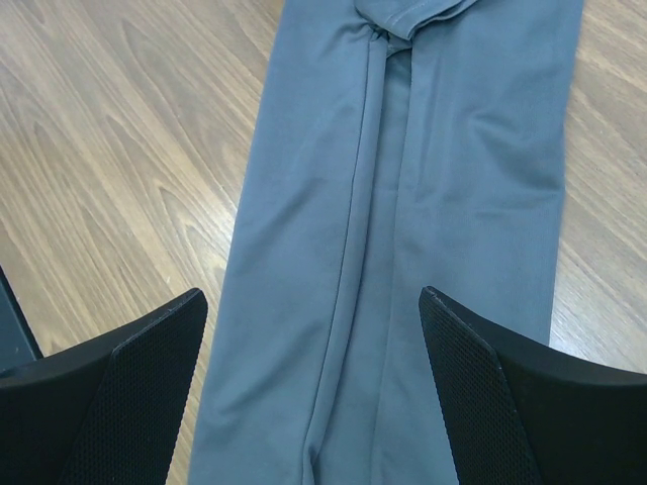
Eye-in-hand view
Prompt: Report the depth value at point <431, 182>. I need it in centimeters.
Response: About 27.2 cm

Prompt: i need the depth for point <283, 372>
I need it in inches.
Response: About 11.3 in

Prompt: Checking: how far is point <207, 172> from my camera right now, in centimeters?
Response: About 32.7 cm

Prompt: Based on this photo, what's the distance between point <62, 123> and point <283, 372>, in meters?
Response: About 0.324 m

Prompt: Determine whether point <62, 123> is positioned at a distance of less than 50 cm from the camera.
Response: Yes

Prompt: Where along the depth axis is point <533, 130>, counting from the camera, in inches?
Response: About 10.1 in

